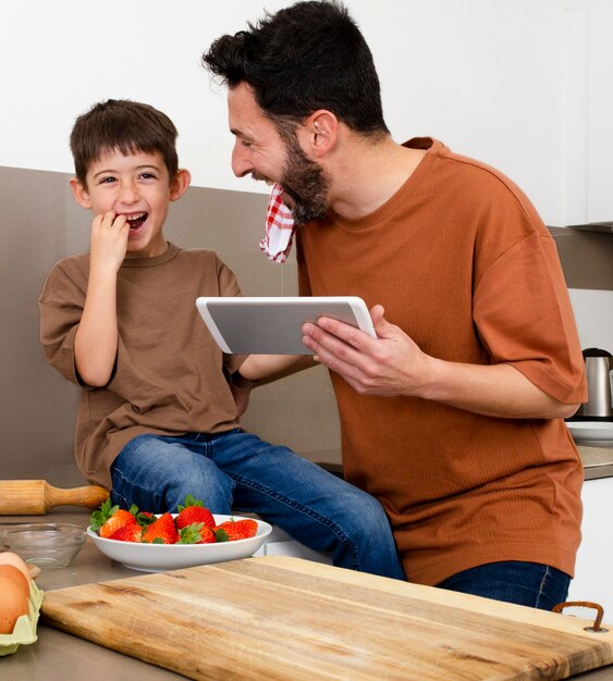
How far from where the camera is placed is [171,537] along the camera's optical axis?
1167mm

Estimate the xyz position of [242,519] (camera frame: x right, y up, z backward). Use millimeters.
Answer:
(-78, -218, -1261)

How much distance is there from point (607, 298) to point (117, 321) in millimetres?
1749

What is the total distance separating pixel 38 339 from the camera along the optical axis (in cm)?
184

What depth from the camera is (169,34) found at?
2010mm

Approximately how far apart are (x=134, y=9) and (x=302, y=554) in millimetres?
1077

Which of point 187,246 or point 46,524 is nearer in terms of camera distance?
point 46,524

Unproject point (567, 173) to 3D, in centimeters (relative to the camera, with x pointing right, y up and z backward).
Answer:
(72, 46, -284)

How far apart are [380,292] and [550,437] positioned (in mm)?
311

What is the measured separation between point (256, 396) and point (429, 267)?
0.77m

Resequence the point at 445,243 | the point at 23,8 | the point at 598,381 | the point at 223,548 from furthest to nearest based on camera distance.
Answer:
the point at 598,381 → the point at 23,8 → the point at 445,243 → the point at 223,548

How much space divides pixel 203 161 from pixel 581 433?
1.10 metres

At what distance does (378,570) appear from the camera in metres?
1.45

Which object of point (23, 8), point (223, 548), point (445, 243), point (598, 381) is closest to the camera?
point (223, 548)

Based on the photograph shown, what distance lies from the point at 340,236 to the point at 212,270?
340mm

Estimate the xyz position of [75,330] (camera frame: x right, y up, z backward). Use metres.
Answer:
(-0.36, 0.02, -1.63)

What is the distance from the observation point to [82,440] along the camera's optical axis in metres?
1.67

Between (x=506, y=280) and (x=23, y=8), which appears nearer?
(x=506, y=280)

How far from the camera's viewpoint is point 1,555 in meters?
0.90

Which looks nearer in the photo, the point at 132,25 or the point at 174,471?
the point at 174,471

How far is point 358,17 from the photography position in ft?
7.63

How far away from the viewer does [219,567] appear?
1054mm

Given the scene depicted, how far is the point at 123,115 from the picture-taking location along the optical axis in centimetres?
167
